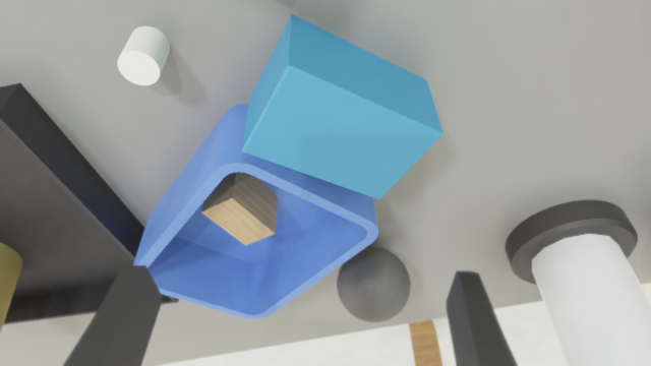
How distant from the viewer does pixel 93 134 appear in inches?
10.29

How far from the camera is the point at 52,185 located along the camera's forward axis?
0.288 m

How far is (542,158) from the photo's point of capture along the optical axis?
28.4cm

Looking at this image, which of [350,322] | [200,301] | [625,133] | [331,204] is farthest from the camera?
[350,322]

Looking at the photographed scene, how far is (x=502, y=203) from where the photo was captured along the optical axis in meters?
0.317

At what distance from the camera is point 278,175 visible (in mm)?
224

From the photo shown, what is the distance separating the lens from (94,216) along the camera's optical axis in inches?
10.84

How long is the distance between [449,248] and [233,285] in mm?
174

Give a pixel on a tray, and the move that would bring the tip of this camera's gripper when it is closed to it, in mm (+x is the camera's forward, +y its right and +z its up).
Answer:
(265, 262), offset (250, -43, -40)

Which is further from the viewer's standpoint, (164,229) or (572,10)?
(164,229)

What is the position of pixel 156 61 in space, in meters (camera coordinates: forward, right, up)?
(0.202, -0.077, 0.056)

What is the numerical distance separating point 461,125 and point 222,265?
0.205 m

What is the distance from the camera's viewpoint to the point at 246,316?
1.100 ft

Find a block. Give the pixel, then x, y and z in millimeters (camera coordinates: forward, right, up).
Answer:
[339,112], at (196, 6, 31)

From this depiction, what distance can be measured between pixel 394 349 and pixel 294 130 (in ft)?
7.513

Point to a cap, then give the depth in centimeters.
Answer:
(143,56), 19.9 centimeters

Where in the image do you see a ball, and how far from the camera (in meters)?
(373,285), 0.314 meters

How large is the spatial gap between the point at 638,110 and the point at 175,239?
0.315 m

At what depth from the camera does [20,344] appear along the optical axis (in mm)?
473

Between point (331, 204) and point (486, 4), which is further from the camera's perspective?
point (331, 204)

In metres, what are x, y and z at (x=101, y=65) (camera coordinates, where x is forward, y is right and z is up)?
(0.228, -0.116, 0.061)
